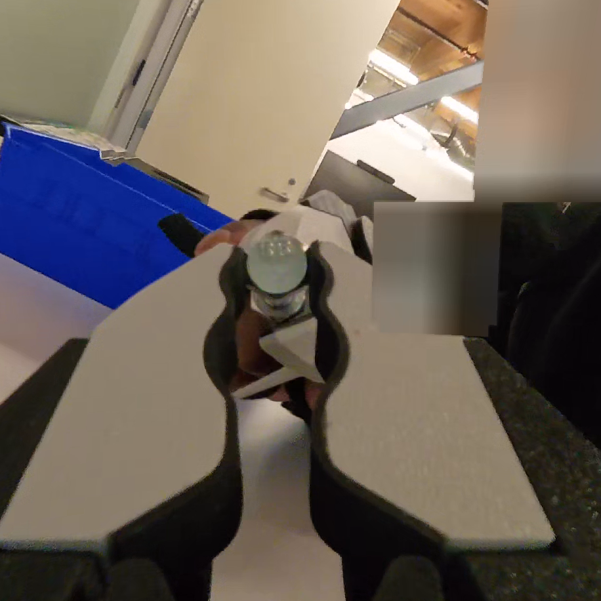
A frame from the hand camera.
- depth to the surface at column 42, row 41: 122.7 centimetres
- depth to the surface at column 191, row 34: 274.7 centimetres
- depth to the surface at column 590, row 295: 35.8 centimetres
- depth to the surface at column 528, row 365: 38.0 centimetres
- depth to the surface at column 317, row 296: 11.9 centimetres
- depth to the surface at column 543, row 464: 7.6 centimetres
